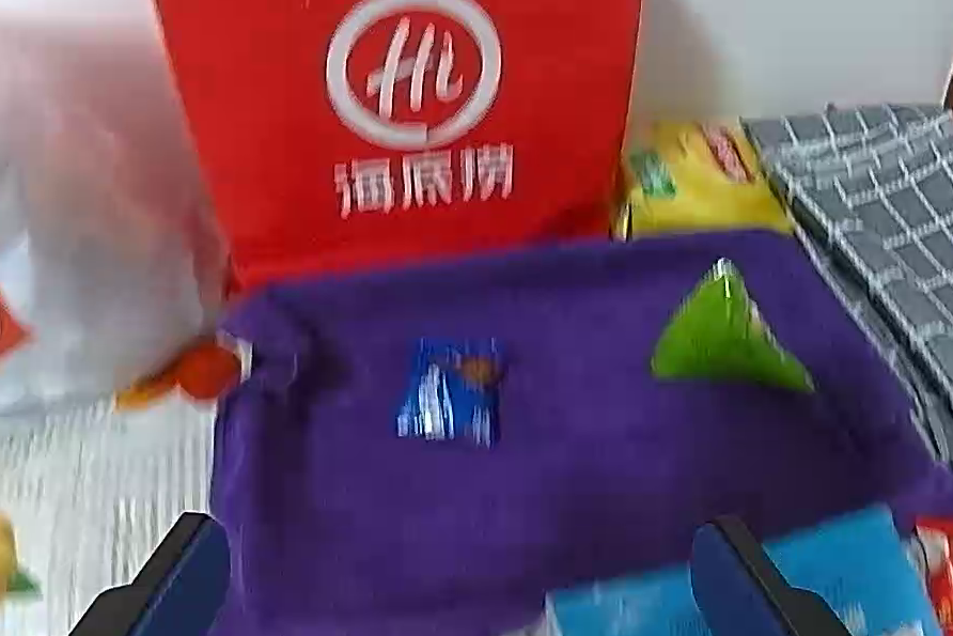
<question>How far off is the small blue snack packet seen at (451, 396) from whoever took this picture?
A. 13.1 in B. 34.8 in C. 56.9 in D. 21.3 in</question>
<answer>A.</answer>
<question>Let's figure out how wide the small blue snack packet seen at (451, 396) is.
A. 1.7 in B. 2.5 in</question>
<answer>A.</answer>
